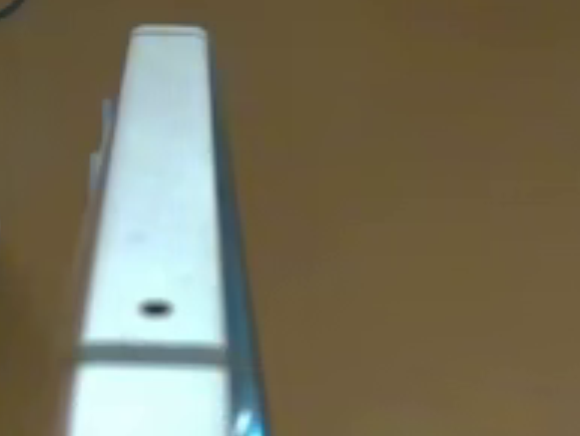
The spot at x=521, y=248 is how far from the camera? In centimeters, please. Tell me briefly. The depth of the spot at x=521, y=248 is 93.0 cm.
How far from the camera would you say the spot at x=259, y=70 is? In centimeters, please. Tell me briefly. Measured from the camera, the spot at x=259, y=70 is 94.1 cm away.
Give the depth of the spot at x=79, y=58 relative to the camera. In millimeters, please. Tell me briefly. The z-distance from the camera to the spot at x=79, y=58 is 945 mm.
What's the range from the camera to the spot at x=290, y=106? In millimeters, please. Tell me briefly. The camera is separated from the spot at x=290, y=106 by 938 mm.
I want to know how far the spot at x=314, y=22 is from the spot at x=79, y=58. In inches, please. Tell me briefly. Between the spot at x=314, y=22 and the spot at x=79, y=58, the distance is 8.9 in.
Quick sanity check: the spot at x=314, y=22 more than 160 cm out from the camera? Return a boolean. false
